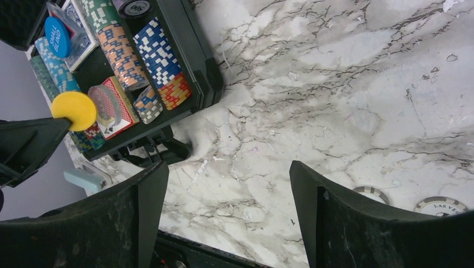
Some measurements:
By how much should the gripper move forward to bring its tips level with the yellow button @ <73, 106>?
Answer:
13.6 cm from the fingertips.
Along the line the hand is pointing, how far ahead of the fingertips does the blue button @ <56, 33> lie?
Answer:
21.2 cm along the approach axis.
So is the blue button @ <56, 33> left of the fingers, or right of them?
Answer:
For the blue button @ <56, 33>, it's left.
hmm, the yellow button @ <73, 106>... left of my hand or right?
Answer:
It's left for the yellow button @ <73, 106>.
